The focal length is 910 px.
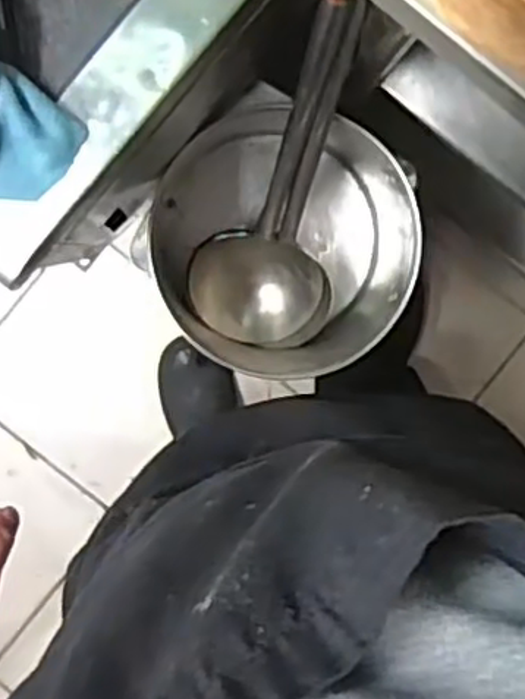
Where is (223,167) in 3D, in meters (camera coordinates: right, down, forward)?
(-0.040, -0.190, 0.934)

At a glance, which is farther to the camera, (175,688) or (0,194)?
(0,194)

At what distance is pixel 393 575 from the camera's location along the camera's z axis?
259mm

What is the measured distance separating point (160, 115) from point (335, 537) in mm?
373

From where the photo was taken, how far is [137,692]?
10.76 inches

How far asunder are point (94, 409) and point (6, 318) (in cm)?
18.8

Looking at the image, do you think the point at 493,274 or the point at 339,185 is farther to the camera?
the point at 493,274

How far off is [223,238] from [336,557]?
656 mm

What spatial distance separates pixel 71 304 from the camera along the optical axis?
1.328 metres

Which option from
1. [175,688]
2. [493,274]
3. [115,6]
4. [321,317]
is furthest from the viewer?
[493,274]

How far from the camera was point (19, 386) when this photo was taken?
4.436 feet

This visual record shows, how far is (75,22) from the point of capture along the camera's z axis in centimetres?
55.1

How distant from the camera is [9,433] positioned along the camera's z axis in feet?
4.475

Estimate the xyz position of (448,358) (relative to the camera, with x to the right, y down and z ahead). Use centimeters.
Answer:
(27.4, 1.1, 135.2)

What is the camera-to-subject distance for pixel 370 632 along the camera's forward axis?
262 millimetres

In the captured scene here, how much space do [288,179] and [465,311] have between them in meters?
0.621

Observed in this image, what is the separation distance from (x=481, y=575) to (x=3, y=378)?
113.0 cm

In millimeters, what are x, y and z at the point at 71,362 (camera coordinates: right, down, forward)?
(-283, 18, 1349)

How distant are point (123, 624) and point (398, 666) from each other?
0.288ft

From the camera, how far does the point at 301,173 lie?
0.786 m

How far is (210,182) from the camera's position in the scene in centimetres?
93.4

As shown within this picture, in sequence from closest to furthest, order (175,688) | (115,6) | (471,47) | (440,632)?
(175,688), (440,632), (471,47), (115,6)

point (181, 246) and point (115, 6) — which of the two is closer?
point (115, 6)
